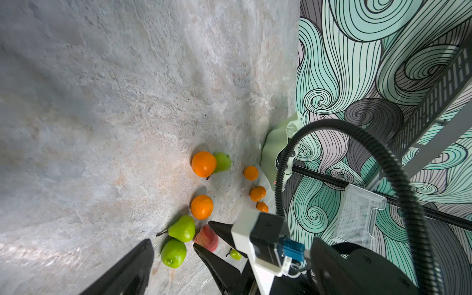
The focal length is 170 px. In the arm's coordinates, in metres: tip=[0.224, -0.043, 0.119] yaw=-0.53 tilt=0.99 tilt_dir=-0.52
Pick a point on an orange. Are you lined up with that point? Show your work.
Orange: at (202, 203)
Where the gripper would land if lowered straight down: (122, 178)
Gap right in the picture: about 0.077 m
Gap up in the picture: about -0.079 m
Picture right, in the arm's axes = (cos(yaw), sin(yaw)) = (cos(-0.53), sin(-0.53)) = (0.863, -0.506)
Picture up, in the arm's axes = (-sin(yaw), cos(yaw)) = (0.506, 0.863)
Move = gap right * picture right + gap up * picture up = 0.077 * (0.863, -0.506) + (-0.079) * (0.506, 0.863) = (0.026, -0.107) m
New position = tip + move = (0.224, -0.043) + (0.026, -0.107) = (0.250, -0.150) m
Length of the move = sqrt(0.026^2 + (-0.107)^2) = 0.110 m
Lined up (within 0.02 m)? 0.110 >= 0.02, so no
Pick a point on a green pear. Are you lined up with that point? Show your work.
Green pear: at (181, 229)
Where the gripper would land if lowered straight down: (122, 178)
Gap right in the picture: about 0.038 m
Gap up in the picture: about -0.090 m
Picture right, in the arm's axes = (cos(yaw), sin(yaw)) = (cos(-0.53), sin(-0.53)) = (0.863, -0.506)
Picture up, in the arm's axes = (-sin(yaw), cos(yaw)) = (0.506, 0.863)
Move = gap right * picture right + gap up * picture up = 0.038 * (0.863, -0.506) + (-0.090) * (0.506, 0.863) = (-0.013, -0.097) m
New position = tip + move = (0.224, -0.043) + (-0.013, -0.097) = (0.211, -0.140) m
Length of the move = sqrt((-0.013)^2 + (-0.097)^2) = 0.098 m
Lined up (within 0.02 m)? 0.098 >= 0.02, so no
